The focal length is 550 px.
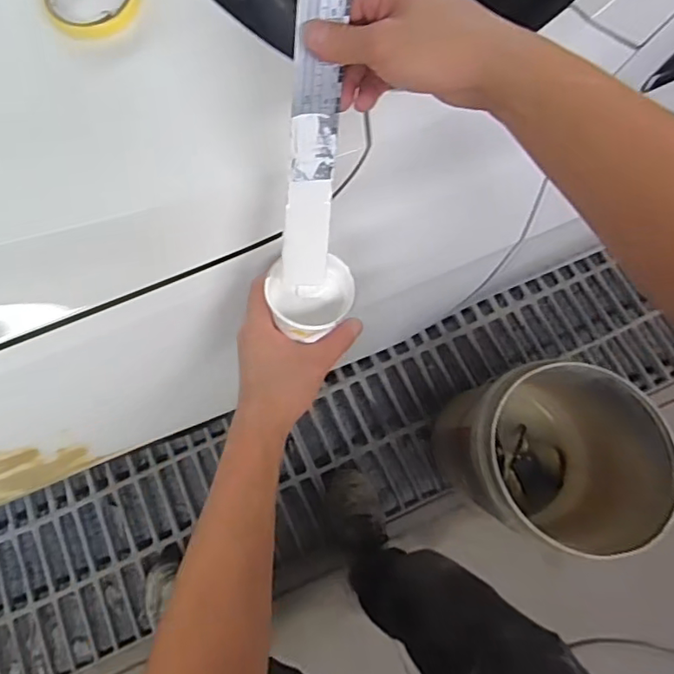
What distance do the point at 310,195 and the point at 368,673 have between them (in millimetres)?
1014

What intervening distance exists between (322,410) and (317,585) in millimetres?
354

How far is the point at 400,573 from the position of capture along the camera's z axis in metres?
0.961

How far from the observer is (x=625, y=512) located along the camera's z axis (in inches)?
47.35

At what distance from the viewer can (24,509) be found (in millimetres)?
1200

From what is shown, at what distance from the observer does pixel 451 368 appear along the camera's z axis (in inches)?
56.73

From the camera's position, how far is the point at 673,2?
446 mm

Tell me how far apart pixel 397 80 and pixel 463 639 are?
628 millimetres

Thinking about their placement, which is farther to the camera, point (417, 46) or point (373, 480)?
point (373, 480)

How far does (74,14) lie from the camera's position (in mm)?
412

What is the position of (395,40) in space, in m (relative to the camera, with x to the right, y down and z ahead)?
(0.031, -0.168, 0.294)

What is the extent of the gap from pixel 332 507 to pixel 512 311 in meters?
0.644

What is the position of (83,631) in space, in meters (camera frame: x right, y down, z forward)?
(-0.548, 0.604, 1.189)

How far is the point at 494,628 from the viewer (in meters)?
0.719

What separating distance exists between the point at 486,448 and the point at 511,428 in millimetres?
327

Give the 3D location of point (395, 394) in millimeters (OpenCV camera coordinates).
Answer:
(115, 116, 1398)

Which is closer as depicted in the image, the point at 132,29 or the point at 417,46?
the point at 417,46

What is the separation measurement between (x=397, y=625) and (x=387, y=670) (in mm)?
277

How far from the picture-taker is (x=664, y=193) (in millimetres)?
279

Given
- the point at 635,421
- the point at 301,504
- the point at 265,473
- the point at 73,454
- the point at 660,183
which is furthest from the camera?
the point at 301,504

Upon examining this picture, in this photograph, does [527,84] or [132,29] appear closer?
[527,84]

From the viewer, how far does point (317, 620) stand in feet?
3.965

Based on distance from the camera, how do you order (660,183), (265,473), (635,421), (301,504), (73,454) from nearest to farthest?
1. (660,183)
2. (265,473)
3. (73,454)
4. (635,421)
5. (301,504)
